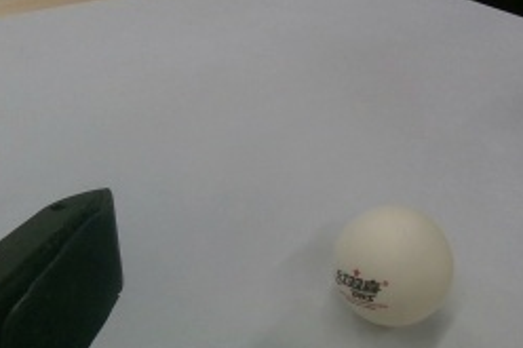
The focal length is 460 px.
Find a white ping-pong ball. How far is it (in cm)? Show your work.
Pixel: (391, 249)
Edge pixels: (394, 207), (394, 325)
Size in pixels = 325 - 207 = 118 px
Real size ≈ 3.7 cm
Distance from the camera = focal length × real size / size in pixels = 460 × 3.7 / 118 = 14.4 cm
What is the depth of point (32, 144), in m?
0.217
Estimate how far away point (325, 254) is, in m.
0.184
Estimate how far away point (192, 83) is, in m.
0.275
